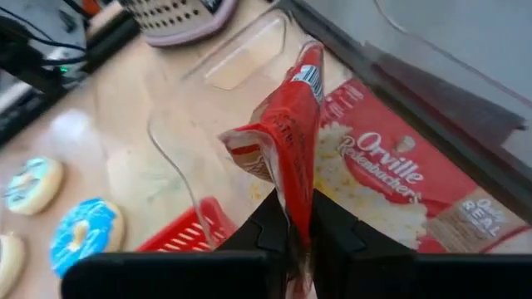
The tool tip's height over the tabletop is 4.3 inches.
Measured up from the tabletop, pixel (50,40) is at 2.4 inches.
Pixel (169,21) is 1.5 inches above the tabletop.
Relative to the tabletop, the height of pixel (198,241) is 1.4 inches.
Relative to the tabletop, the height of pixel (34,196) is 1.2 inches.
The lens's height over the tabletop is 8.3 inches.
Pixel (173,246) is 1.7 inches above the tabletop.
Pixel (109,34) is 0.7 inches above the tabletop.
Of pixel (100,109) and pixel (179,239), pixel (179,239) is higher.
